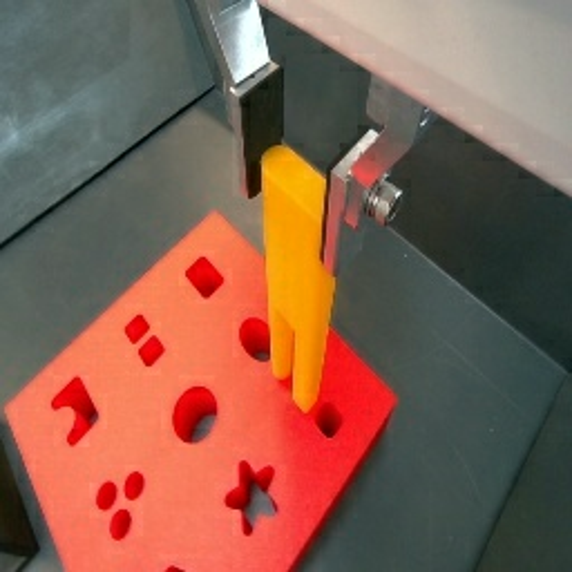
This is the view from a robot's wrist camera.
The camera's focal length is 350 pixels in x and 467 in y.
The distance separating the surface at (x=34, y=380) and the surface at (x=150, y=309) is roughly eleven centimetres.
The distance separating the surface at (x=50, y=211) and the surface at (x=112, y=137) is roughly eleven centimetres.
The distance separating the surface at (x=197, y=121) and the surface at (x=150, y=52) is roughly ten centimetres.
